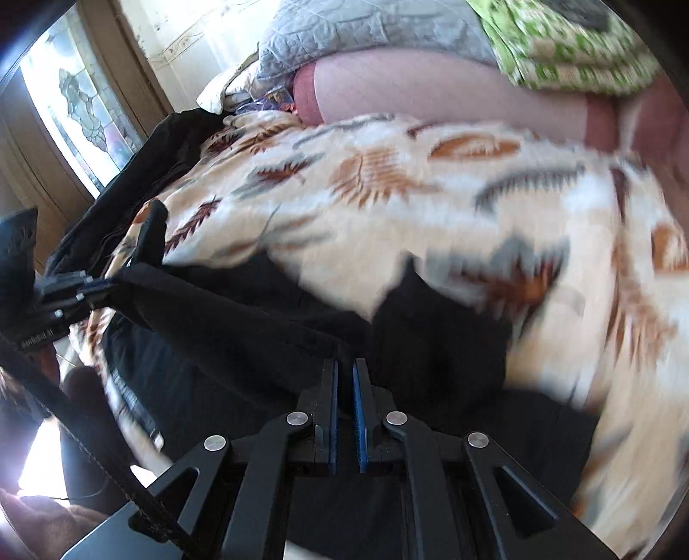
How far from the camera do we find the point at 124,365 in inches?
9.23

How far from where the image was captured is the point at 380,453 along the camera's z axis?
64 millimetres

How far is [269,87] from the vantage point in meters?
0.542

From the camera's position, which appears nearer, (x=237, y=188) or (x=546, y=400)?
(x=546, y=400)

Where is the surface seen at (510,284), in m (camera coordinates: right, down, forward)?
(0.146, -0.010, 0.193)

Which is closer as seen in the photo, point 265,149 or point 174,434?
point 174,434

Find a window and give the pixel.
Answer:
(77, 107)

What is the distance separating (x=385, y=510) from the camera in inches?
4.73

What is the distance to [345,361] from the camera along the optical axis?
0.404 feet

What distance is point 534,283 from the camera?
184 millimetres

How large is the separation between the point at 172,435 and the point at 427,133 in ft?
1.803

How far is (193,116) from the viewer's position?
1.933 ft

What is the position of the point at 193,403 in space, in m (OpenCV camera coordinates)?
(-0.130, 0.095, 0.194)

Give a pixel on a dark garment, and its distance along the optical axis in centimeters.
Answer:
(172,142), 53.1 centimeters

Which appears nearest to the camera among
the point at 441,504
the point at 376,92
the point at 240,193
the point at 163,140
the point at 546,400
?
the point at 441,504

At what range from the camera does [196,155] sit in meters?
0.606

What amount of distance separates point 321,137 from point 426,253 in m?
0.376

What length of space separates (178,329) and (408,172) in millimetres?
314

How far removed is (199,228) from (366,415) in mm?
408

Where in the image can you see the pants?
[439,344]
